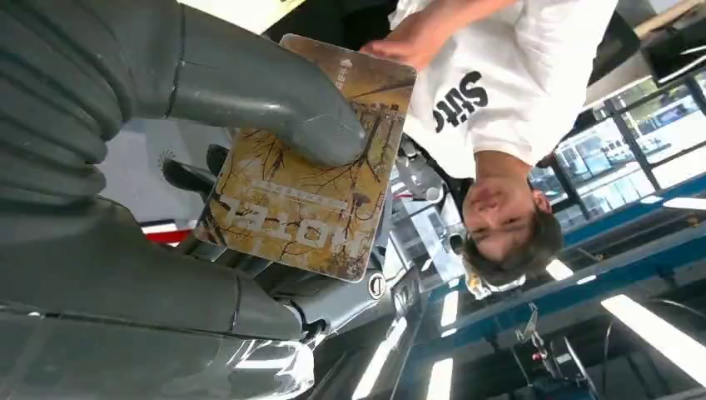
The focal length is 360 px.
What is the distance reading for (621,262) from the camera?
3449 millimetres

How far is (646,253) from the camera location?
3.365m

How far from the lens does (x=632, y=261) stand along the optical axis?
133.83 inches

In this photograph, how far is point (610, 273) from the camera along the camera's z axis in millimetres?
3459

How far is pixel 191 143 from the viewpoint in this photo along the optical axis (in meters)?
1.442

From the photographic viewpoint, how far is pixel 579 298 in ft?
11.612

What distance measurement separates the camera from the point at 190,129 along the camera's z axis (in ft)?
4.877

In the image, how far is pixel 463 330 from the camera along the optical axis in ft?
12.856

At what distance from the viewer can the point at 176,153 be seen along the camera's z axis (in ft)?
4.624
